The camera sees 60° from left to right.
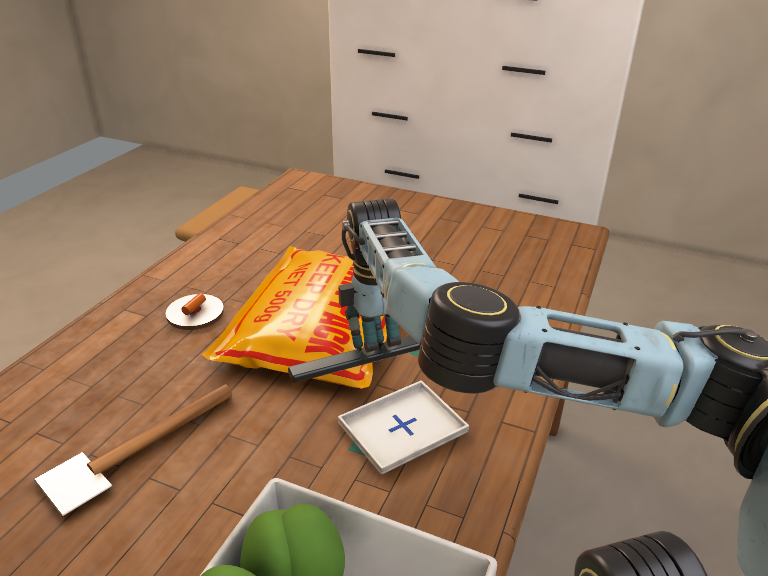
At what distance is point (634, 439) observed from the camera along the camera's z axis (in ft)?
6.93

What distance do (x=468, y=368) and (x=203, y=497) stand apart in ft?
1.87

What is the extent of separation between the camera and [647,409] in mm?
659

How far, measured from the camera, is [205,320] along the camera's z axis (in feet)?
4.54

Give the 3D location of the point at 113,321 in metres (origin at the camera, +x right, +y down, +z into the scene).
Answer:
(-0.573, 0.071, 1.397)

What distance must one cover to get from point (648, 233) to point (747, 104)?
710mm

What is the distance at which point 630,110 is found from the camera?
2951 millimetres

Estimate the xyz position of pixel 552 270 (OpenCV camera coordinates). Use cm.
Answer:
(40.7, -4.2, 159.3)

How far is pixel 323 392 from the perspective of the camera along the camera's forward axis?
1.22 metres

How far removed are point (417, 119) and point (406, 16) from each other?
0.32 m

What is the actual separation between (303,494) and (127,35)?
3749 millimetres

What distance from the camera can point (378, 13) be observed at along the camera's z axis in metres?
2.06

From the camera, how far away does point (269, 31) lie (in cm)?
346.9

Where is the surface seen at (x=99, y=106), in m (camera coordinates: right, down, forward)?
(-1.817, -1.159, 4.212)

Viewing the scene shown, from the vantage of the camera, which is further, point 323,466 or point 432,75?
point 432,75

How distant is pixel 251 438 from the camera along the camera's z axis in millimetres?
1120

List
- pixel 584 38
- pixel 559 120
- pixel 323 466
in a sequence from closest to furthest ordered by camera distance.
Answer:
pixel 323 466 → pixel 584 38 → pixel 559 120

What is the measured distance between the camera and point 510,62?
197.5 cm

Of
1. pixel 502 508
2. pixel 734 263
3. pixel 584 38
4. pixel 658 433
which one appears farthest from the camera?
pixel 734 263

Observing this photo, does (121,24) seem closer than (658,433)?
No

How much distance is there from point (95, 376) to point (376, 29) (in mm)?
1397

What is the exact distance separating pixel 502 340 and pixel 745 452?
251 mm

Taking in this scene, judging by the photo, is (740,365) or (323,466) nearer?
(740,365)
